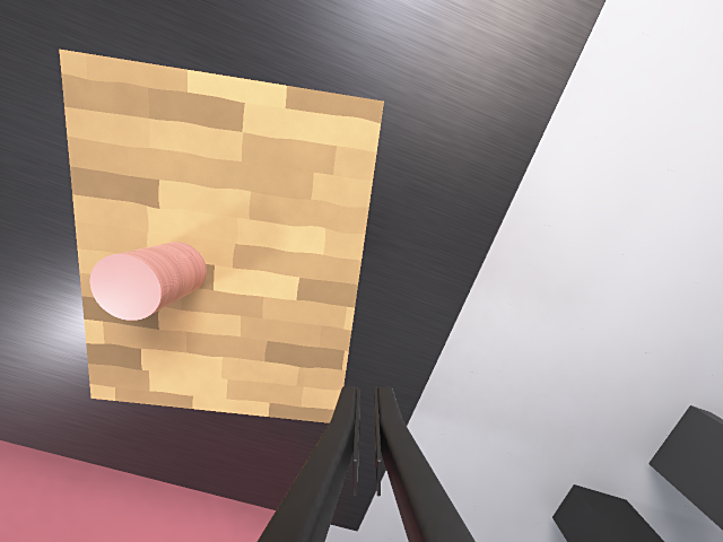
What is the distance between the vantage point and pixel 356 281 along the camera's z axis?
0.897 ft

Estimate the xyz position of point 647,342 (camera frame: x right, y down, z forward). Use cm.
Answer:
(99.4, 24.9, 99.3)

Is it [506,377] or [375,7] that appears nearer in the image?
[375,7]

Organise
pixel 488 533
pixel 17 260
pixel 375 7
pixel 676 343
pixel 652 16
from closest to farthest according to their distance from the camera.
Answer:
pixel 375 7, pixel 17 260, pixel 652 16, pixel 676 343, pixel 488 533

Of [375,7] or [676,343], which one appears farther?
[676,343]

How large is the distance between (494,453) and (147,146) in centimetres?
135.6

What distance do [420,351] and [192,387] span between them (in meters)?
0.239

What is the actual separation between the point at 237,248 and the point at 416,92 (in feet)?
0.677

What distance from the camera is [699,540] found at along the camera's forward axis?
3.989 ft

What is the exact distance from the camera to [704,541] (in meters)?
1.218

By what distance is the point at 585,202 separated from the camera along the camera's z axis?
34.57 inches

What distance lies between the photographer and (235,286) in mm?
272

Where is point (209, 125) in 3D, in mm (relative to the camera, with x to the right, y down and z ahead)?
(-127, -122, 240)

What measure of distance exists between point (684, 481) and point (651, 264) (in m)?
0.786

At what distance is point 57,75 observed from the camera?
230 mm

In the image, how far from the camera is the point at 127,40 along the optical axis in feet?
0.738

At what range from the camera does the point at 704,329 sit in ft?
3.231
